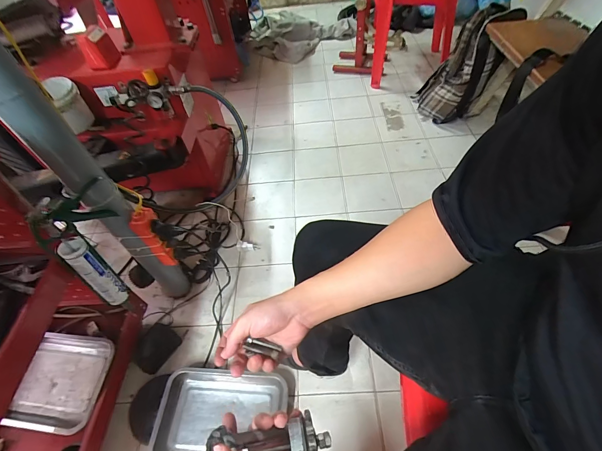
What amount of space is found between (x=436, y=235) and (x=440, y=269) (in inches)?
1.60

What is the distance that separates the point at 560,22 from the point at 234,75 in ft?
5.35

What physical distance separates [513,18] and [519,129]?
54.36 inches

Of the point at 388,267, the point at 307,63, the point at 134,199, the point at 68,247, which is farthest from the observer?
the point at 307,63

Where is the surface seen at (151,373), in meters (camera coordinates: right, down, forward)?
(-0.427, 0.421, 0.878)

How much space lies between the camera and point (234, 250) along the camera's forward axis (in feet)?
3.62

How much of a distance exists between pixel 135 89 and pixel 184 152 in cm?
21.8

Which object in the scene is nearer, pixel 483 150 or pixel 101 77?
pixel 483 150

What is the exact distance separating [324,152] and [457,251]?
1163 mm

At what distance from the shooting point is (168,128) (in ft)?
3.50

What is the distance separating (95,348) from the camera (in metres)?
0.84

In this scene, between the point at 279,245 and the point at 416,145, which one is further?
the point at 416,145

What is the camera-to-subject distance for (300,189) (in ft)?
4.25

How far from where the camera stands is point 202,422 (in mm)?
796

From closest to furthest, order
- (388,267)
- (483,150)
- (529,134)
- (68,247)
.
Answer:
1. (529,134)
2. (483,150)
3. (388,267)
4. (68,247)

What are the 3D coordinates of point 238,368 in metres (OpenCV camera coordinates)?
(-0.075, 0.171, 0.369)

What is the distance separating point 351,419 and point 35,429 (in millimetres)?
764

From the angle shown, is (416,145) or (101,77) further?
(416,145)

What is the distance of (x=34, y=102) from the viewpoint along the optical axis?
0.52 m

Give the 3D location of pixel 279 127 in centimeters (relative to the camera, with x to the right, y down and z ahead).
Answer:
(-11.3, -50.6, 159.4)

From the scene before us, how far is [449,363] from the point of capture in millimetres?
344

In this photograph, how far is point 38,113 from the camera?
523 millimetres

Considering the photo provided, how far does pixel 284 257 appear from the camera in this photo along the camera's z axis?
109.3cm
